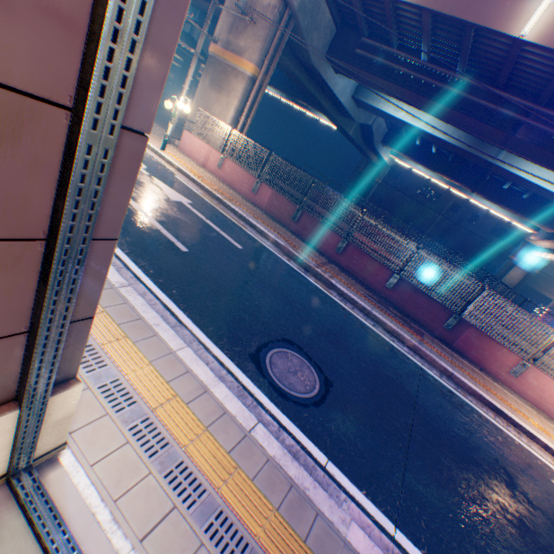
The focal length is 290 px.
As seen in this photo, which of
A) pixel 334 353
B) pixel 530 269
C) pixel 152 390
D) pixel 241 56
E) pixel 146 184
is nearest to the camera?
pixel 152 390

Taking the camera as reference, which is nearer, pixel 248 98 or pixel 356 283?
pixel 356 283

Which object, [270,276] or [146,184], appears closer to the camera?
[270,276]

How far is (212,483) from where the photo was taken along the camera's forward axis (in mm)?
2654

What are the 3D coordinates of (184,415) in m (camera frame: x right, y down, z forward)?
(-1.00, 1.49, 3.08)

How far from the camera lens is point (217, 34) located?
47.5 ft

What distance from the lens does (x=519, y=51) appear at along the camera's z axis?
10582 mm

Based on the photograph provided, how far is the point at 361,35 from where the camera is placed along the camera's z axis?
48.4ft

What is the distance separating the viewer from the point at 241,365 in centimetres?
445

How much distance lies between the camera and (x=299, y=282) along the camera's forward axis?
8.57 m

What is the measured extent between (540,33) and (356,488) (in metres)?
14.2

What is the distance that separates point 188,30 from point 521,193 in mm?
40261

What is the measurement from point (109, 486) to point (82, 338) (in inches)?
54.0

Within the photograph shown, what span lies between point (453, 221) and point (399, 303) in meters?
46.2

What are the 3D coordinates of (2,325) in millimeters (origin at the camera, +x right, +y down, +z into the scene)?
(-1310, 233, 1379)

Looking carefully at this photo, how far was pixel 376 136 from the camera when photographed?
2930 cm

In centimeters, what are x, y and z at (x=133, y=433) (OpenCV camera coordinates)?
(-135, 147, 269)

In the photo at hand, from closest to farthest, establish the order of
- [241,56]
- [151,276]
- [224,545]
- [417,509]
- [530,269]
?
[224,545], [417,509], [151,276], [241,56], [530,269]

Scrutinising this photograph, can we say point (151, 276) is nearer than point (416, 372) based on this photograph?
Yes

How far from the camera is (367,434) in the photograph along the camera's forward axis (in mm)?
4548

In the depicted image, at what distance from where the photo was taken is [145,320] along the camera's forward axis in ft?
13.0

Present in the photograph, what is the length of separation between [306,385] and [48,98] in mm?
4702

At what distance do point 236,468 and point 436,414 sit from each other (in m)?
5.12
